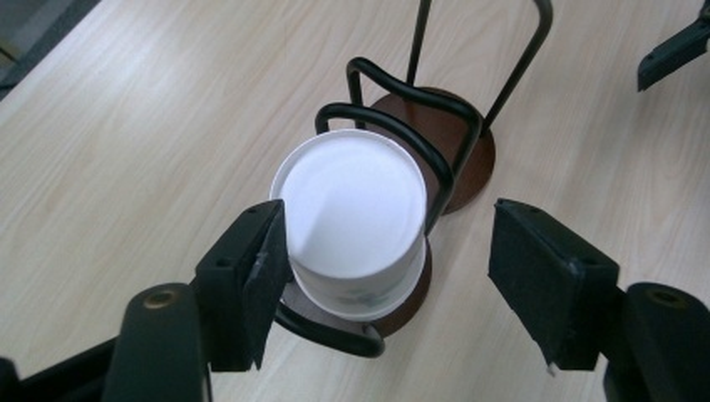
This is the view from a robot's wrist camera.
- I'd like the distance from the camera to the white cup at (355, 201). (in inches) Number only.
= 5.0
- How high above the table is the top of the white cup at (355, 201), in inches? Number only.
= 5.6
